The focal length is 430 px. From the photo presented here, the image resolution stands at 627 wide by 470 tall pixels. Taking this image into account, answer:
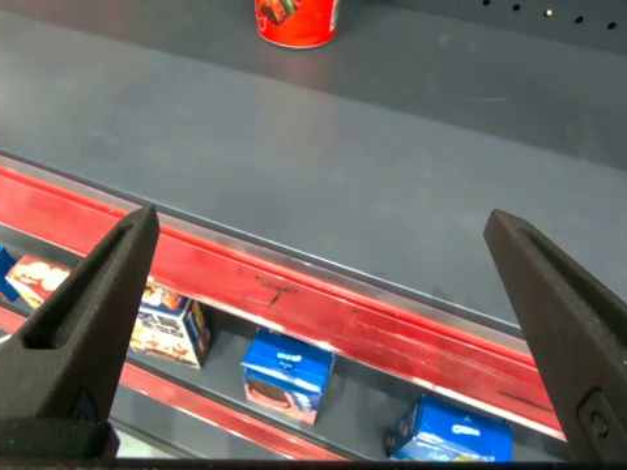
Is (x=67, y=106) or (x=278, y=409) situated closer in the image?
(x=67, y=106)

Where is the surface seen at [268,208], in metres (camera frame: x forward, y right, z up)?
(0.256, -0.027, 0.016)

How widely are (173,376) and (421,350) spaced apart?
39.2 centimetres

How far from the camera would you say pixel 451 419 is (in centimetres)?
40.3

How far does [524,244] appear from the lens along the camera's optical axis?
0.107 metres

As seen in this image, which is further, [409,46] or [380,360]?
[409,46]

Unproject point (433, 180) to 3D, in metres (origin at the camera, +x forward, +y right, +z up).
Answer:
(0.281, 0.076, 0.035)

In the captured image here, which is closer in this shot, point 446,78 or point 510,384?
point 510,384

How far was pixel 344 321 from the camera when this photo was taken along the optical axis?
226 mm

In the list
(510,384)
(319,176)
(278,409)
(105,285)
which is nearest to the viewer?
(105,285)

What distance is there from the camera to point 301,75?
324 millimetres

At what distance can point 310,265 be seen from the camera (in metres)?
0.232

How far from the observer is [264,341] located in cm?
44.4

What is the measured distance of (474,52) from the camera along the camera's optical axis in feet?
1.179

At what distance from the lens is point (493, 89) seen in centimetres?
33.6

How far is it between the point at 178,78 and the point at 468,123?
212mm

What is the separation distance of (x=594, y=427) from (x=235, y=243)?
0.610 feet

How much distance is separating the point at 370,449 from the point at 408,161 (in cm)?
34.8

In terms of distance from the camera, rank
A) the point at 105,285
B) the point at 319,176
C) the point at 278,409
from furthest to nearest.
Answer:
1. the point at 278,409
2. the point at 319,176
3. the point at 105,285

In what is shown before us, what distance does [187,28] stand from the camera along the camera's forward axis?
0.344 m

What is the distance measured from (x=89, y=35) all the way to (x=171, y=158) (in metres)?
0.153

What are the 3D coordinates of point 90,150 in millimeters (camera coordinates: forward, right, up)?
(266, -142, 54)

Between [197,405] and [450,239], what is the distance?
40.3cm
